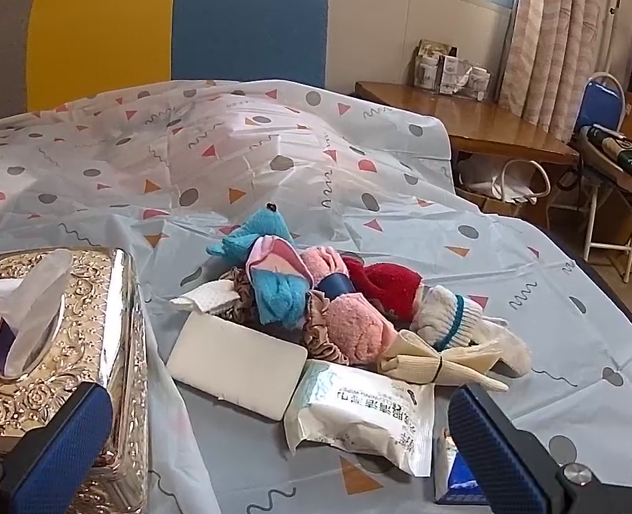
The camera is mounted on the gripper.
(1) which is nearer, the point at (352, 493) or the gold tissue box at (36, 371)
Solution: The gold tissue box at (36, 371) is the nearer one.
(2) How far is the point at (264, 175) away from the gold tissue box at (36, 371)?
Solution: Estimated: 15.3 inches.
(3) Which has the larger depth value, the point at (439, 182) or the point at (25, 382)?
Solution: My answer is the point at (439, 182).
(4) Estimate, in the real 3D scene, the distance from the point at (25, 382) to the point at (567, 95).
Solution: About 64.3 inches.
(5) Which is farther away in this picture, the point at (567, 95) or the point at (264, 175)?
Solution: The point at (567, 95) is the more distant one.
